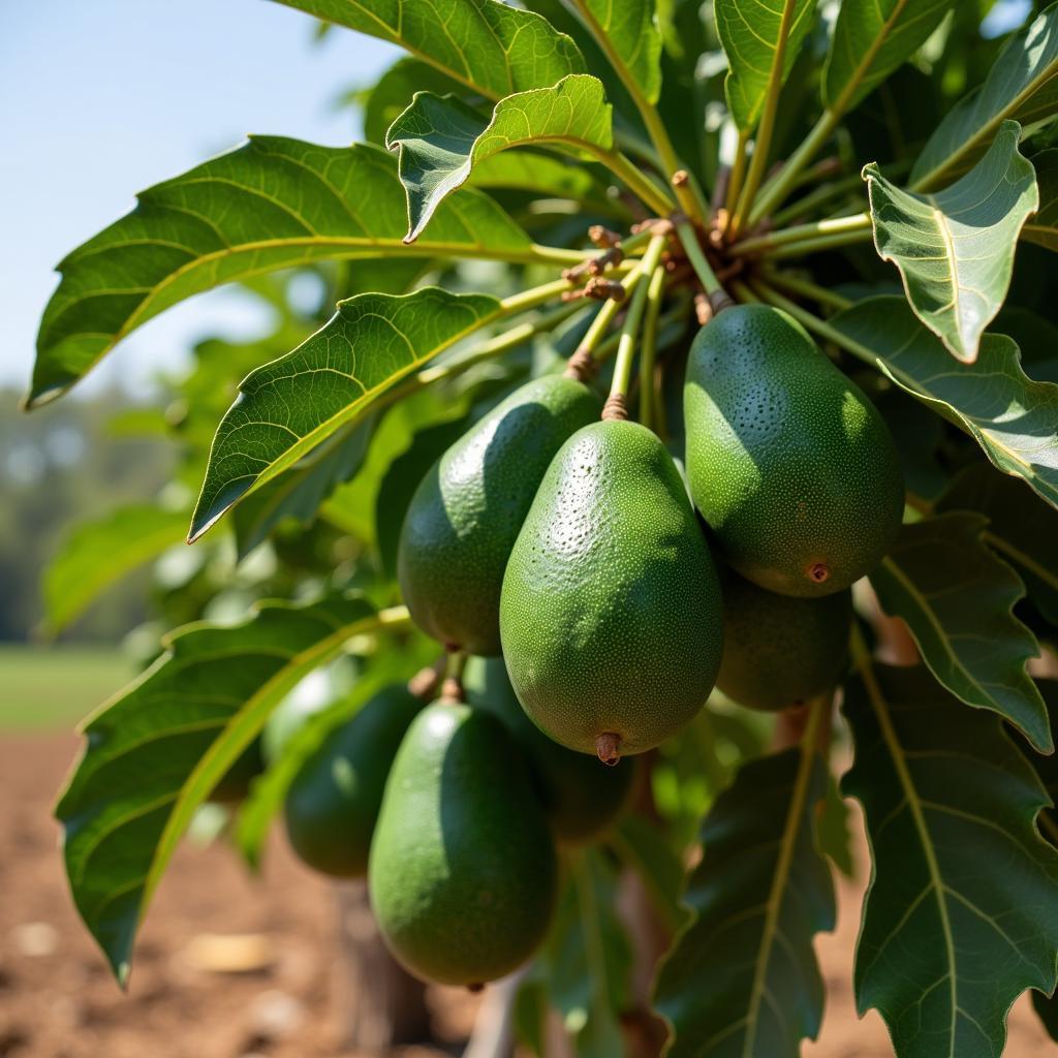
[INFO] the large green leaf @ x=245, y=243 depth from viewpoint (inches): 27
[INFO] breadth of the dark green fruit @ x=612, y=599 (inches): 3
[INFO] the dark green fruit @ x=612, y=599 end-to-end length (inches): 4
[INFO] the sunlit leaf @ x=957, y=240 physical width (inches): 2
